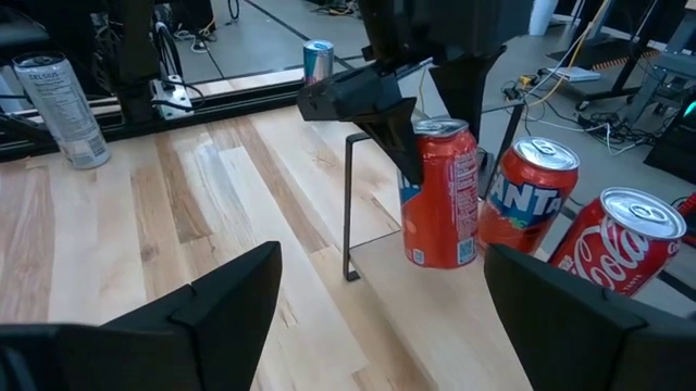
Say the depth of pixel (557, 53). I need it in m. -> The camera is 3.726 m from pixel (557, 53).
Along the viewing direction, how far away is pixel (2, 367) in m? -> It's roughly 0.035 m from the lens.
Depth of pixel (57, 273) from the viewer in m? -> Maybe 0.392 m.
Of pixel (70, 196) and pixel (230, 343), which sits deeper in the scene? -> That would be pixel (70, 196).
